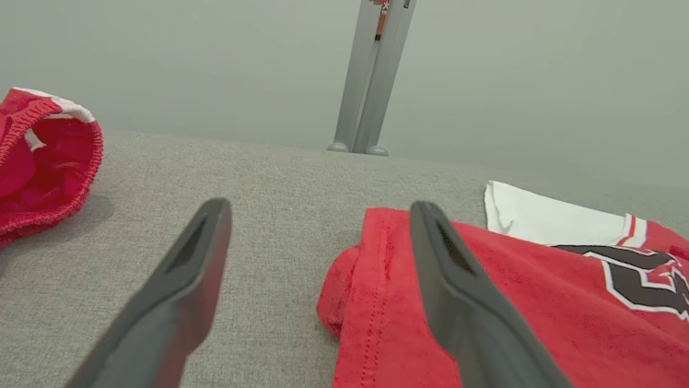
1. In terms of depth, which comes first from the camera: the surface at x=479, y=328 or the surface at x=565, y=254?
the surface at x=479, y=328
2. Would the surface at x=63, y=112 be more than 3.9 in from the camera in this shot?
yes
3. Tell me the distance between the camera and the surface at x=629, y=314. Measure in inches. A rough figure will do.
around 9 in
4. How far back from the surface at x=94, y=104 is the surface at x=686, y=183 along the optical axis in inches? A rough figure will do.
around 11 in
